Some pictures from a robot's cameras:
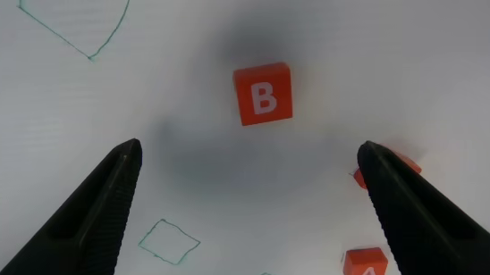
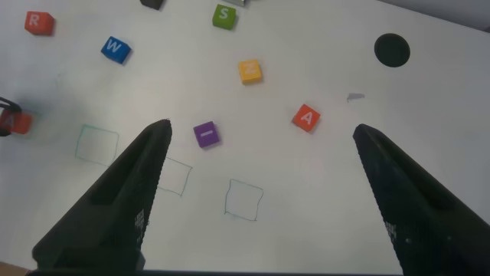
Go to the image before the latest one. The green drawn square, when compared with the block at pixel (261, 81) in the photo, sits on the left.
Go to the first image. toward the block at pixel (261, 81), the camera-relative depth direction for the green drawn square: closer
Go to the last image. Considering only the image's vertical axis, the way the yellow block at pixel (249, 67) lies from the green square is down.
